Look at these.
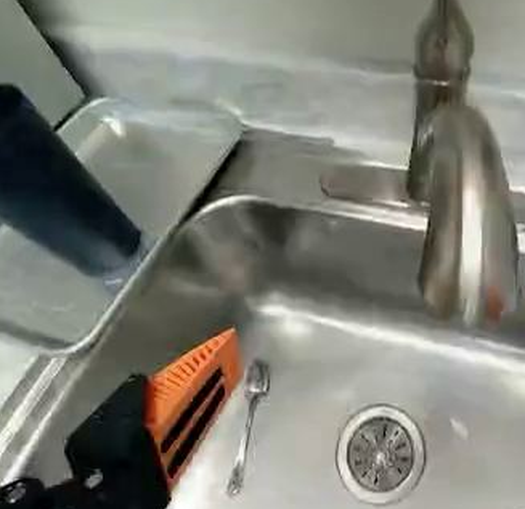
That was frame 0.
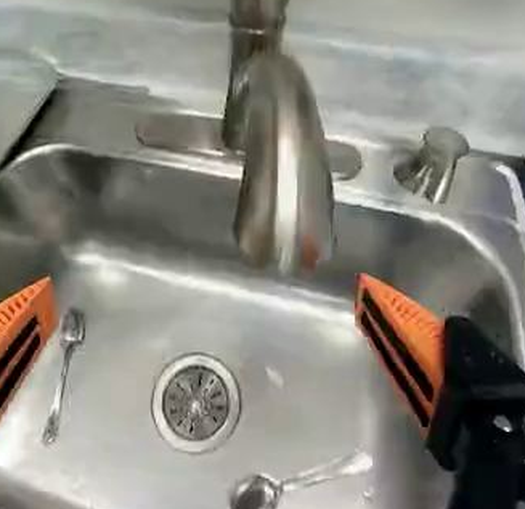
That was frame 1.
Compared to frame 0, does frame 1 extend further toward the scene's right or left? right
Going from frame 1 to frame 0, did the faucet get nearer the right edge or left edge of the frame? right edge
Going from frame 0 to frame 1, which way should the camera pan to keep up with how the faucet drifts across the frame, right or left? left
